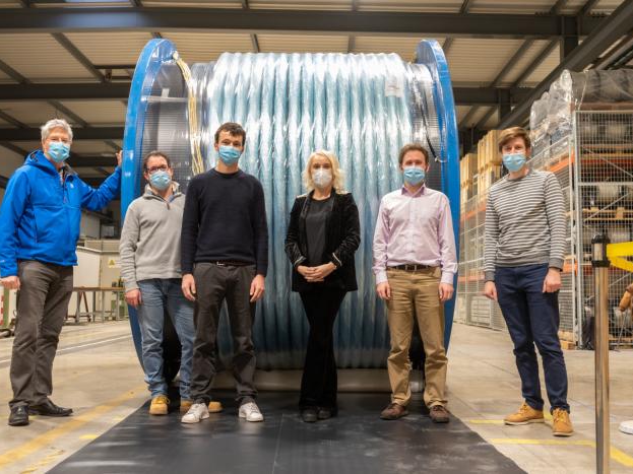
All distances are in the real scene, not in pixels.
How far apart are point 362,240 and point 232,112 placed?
1357 mm

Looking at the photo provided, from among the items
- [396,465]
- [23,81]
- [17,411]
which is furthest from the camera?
[23,81]

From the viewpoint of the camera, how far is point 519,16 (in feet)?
38.3

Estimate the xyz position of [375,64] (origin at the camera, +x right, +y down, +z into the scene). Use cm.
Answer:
(46, -136, 528)

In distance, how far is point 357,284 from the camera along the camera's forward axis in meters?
4.44

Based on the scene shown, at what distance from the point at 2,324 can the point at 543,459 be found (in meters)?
10.8

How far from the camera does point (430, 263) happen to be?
418cm

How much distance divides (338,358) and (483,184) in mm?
9420

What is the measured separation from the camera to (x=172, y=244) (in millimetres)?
4324

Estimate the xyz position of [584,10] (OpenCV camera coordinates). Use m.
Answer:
(4.66, -3.94, 11.73)

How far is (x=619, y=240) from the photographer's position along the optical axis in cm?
923

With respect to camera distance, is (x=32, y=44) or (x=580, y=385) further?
(x=32, y=44)

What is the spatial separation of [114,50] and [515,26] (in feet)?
26.0

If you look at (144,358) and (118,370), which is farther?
(118,370)

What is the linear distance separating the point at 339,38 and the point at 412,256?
10.1 metres

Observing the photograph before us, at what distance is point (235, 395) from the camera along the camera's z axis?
497cm

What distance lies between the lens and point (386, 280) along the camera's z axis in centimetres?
419

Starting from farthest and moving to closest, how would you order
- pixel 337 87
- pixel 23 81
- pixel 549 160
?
pixel 23 81 > pixel 549 160 > pixel 337 87

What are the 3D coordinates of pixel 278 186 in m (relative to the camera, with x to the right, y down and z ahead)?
(-0.27, -0.36, 4.73)

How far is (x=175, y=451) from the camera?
3.37 m

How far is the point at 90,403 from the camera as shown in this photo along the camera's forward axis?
4851mm

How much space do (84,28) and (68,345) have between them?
529 cm

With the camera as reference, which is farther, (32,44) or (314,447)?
(32,44)
